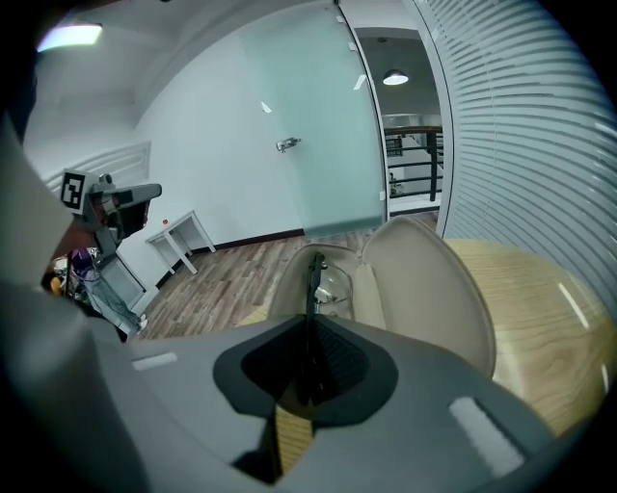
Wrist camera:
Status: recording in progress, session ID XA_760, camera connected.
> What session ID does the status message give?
The session ID is XA_760.
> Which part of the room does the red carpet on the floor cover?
There is no red carpet in view; the floor has a brownish wood-plank look.
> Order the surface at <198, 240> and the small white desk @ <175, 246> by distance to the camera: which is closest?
The small white desk @ <175, 246>.
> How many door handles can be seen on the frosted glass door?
There is one door handle on the glass door.
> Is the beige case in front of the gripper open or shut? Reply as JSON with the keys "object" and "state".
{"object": "beige case", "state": "open"}
